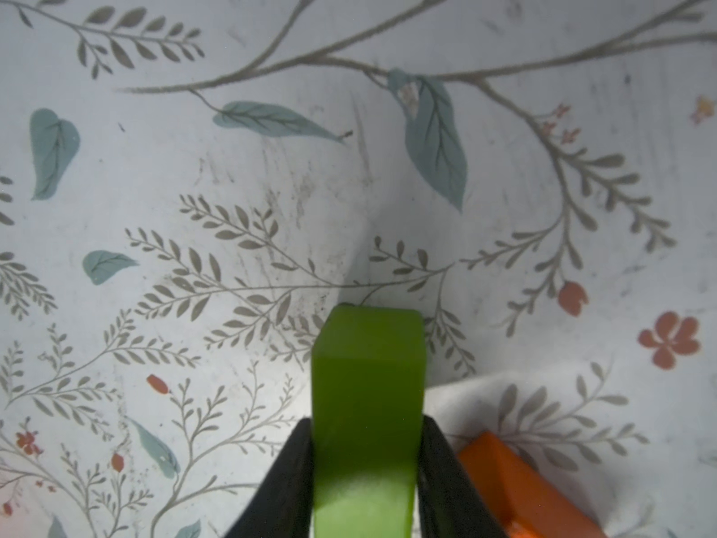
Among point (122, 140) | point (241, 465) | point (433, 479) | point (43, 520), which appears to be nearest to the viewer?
point (433, 479)

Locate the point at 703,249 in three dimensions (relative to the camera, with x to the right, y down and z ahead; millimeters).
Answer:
(96, -5, 81)

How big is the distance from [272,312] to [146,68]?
8.2 centimetres

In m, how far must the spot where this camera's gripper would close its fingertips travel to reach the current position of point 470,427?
0.038

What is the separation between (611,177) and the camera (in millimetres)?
80

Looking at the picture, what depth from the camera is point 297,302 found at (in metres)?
0.107

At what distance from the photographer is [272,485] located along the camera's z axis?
0.069 m

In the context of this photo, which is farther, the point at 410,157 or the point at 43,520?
the point at 43,520

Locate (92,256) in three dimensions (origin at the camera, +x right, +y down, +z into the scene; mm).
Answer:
(-99, -4, 116)

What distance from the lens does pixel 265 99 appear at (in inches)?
3.58

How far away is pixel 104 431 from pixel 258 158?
0.137 meters

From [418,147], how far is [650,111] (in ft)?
0.196

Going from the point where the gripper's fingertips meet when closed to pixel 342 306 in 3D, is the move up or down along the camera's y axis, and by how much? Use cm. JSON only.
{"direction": "up", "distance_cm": 3.7}

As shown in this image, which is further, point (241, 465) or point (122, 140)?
point (241, 465)

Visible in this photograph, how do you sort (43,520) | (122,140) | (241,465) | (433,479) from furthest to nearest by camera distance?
1. (43,520)
2. (241,465)
3. (122,140)
4. (433,479)

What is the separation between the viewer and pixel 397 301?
100 mm

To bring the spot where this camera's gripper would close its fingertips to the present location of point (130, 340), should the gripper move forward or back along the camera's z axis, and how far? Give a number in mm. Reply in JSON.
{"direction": "forward", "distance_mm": 27}

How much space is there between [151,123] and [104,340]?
84mm

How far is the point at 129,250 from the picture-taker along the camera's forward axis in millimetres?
113

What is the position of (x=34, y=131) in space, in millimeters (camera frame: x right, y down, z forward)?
(-112, -44, 107)

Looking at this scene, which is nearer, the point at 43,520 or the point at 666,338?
the point at 666,338

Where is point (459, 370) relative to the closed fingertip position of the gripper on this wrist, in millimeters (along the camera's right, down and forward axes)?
(31, -17, 7)

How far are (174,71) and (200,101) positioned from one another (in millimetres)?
11

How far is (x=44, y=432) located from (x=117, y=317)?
79 mm

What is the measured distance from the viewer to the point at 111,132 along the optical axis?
102mm

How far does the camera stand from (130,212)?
0.109 m

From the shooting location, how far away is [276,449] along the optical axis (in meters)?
0.126
